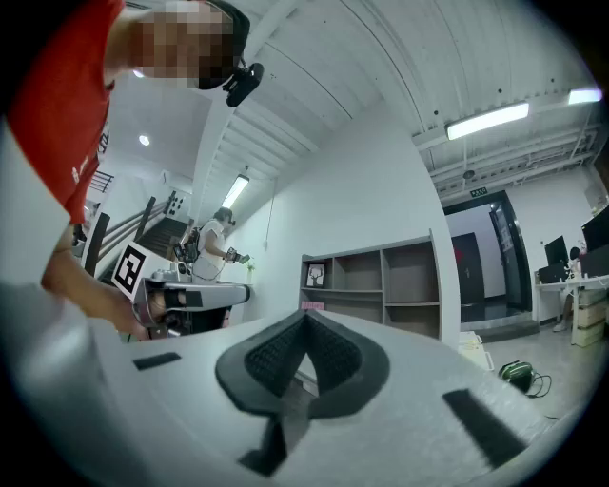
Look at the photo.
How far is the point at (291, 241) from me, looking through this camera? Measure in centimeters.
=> Approximately 156.1cm.
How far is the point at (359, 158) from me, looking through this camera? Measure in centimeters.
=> Approximately 114.8cm.
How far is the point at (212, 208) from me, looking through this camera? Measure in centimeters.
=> Approximately 343.8cm.
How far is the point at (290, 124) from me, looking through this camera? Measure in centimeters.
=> Approximately 153.1cm.
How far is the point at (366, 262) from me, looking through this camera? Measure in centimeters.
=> Approximately 86.2cm.
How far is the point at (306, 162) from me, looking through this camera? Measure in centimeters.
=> Approximately 184.2cm.
